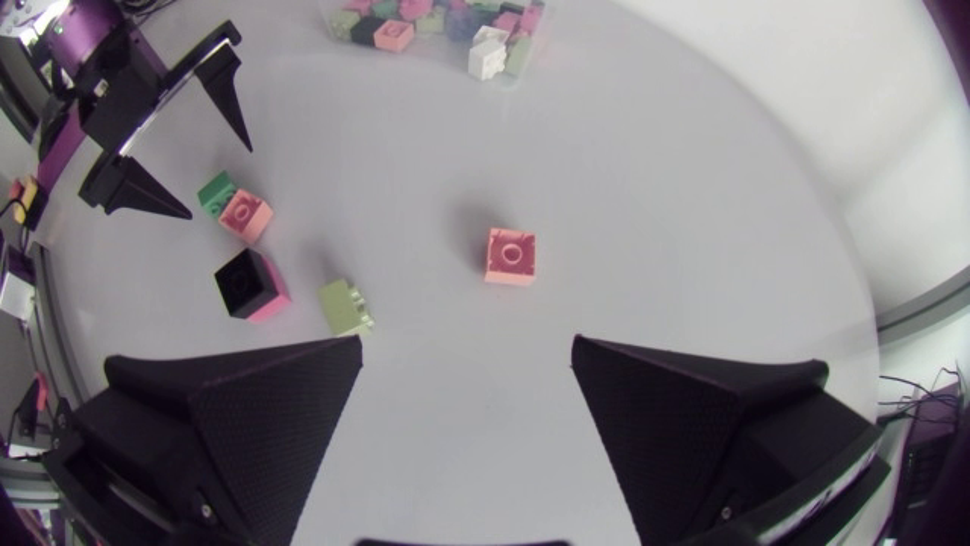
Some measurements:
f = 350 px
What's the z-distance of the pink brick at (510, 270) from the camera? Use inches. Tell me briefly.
In this image, the depth of the pink brick at (510, 270) is roughly 8.6 inches.
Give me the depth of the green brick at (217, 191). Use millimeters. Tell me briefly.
From where the picture was taken, the green brick at (217, 191) is about 212 millimeters away.
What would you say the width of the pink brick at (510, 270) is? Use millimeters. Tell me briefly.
A grasp on the pink brick at (510, 270) requires a jaw opening of about 31 millimeters.
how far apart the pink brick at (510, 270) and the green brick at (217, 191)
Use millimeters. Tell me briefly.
Going straight from the pink brick at (510, 270) to the green brick at (217, 191) covers 229 millimeters.
